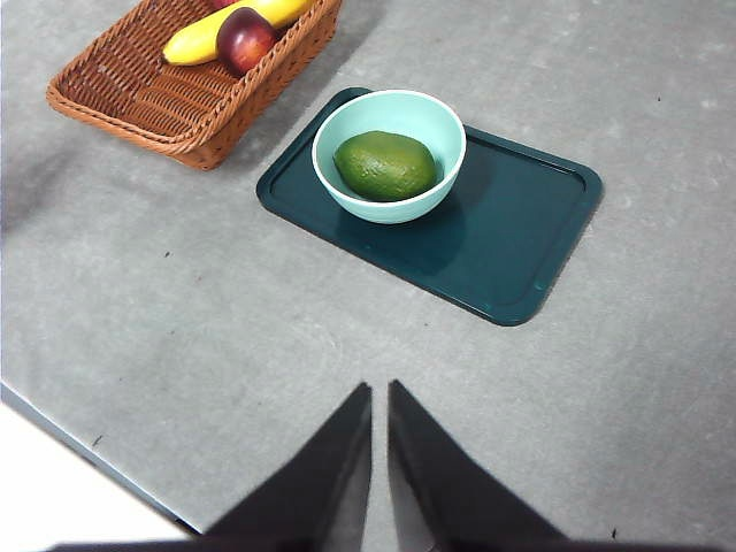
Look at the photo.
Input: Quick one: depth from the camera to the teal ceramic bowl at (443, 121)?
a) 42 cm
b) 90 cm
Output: a
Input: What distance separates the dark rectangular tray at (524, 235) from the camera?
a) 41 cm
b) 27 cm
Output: a
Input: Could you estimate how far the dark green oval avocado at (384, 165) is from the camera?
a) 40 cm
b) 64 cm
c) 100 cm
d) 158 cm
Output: a
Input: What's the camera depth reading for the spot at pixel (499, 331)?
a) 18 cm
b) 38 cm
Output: b
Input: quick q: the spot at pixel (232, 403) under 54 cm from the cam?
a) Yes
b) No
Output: a
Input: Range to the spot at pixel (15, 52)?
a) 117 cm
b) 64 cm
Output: b
